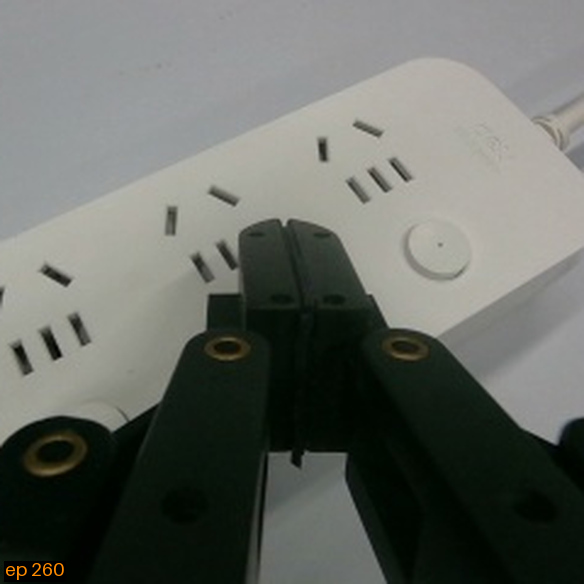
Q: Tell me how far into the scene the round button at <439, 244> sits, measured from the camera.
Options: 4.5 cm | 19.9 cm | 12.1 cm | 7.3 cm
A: 12.1 cm
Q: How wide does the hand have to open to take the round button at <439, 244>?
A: 1.5 cm
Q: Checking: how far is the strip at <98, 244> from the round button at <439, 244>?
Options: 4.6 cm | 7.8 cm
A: 7.8 cm
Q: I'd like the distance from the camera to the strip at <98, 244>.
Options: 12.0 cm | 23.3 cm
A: 12.0 cm
